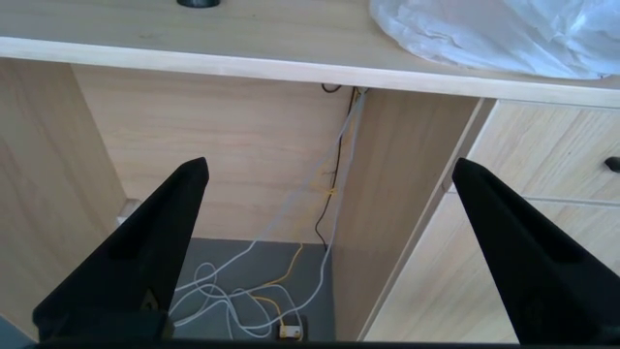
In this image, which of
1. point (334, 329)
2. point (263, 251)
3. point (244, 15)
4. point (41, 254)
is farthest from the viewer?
point (263, 251)

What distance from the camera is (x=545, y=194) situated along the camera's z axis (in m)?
0.424

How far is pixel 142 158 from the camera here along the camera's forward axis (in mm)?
964

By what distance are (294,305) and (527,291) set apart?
3.549 feet

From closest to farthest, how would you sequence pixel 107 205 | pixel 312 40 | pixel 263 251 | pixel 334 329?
pixel 312 40
pixel 107 205
pixel 334 329
pixel 263 251

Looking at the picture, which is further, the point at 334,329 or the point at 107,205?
the point at 334,329

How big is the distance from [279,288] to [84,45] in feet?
3.220

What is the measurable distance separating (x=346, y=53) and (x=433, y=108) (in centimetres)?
19.4

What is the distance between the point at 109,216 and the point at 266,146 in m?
0.536

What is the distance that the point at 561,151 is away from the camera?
0.376m

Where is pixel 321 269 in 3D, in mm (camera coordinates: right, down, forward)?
(32, 323, 1178)

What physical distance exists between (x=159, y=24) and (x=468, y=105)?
348 millimetres

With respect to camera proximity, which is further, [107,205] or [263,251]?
[263,251]

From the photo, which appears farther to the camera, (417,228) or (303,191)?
(303,191)

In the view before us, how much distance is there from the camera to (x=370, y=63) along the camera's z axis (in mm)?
308

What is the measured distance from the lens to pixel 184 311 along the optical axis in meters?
1.051

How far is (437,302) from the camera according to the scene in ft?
2.054

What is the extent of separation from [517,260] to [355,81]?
24.2 centimetres

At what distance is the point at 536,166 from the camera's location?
38.9 cm

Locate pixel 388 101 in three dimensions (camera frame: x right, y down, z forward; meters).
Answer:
(0.153, -0.160, 0.647)

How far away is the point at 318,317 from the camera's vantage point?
1.076 meters

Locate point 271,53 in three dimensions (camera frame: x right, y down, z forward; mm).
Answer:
(-38, -119, 302)

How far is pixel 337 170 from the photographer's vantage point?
0.982 m
